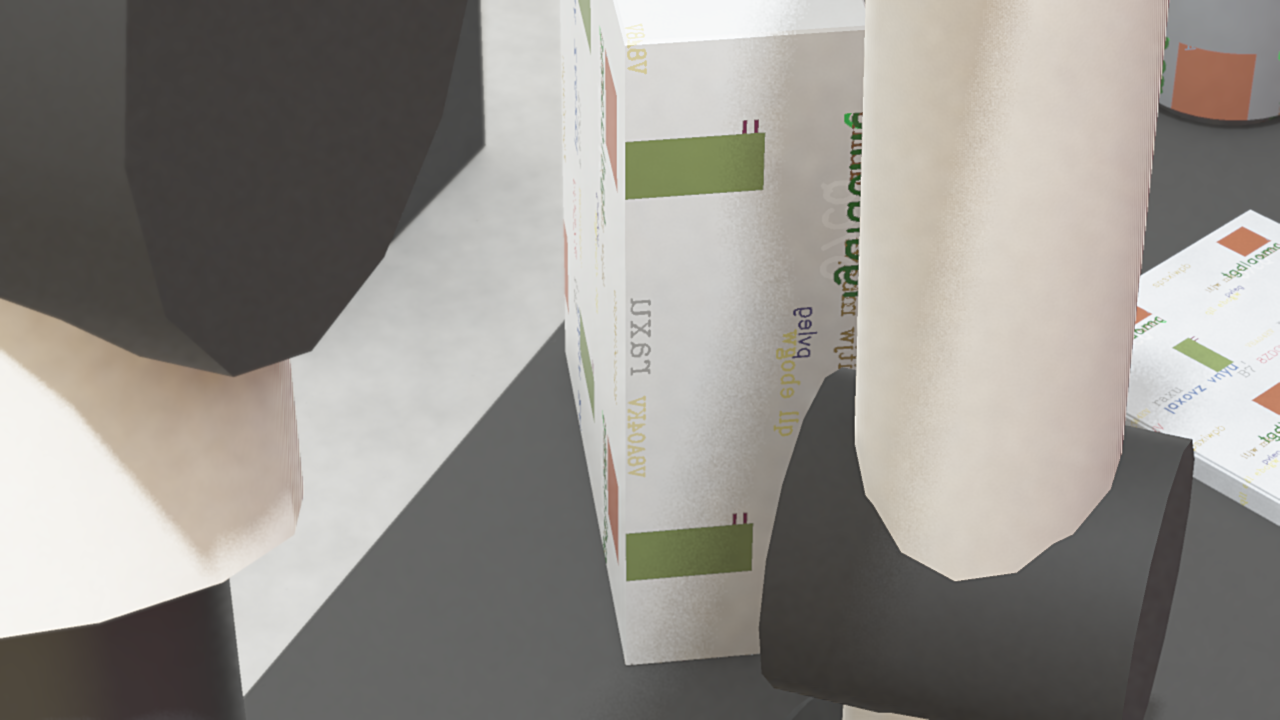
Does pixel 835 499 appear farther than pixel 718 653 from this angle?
No

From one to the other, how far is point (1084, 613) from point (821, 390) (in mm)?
88

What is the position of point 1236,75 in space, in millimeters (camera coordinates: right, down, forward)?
(224, -107, 1111)

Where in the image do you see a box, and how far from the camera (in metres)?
(704, 286), 0.803 metres

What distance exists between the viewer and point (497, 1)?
307.9 cm

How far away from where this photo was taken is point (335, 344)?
2.581m

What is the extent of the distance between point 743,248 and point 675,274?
0.77 inches

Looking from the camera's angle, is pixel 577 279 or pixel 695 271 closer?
pixel 695 271

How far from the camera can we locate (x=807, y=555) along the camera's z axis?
71.5 cm

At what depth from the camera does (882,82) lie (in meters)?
0.632

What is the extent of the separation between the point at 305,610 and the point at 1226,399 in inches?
55.42

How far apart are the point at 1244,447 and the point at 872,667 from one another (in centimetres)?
27.3

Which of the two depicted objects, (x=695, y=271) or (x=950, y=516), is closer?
(x=950, y=516)

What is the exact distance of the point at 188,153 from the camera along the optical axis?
0.266 meters

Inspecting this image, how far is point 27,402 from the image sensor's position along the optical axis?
0.928 feet

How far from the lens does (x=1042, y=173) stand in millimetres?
624

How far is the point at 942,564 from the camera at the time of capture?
2.310 ft

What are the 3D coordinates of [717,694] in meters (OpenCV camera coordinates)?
(0.023, 0.098, 0.870)
